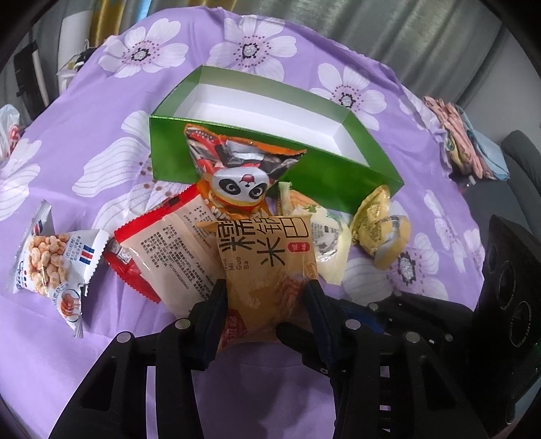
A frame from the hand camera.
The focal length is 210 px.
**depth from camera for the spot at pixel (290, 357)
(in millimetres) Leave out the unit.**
132

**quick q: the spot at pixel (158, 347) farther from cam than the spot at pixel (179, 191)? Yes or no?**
No.

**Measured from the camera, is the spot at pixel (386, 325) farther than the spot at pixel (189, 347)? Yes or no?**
Yes.

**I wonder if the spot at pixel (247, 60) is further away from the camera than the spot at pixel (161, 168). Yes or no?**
Yes.

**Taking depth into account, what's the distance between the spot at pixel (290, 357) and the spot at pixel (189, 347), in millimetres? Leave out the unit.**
91

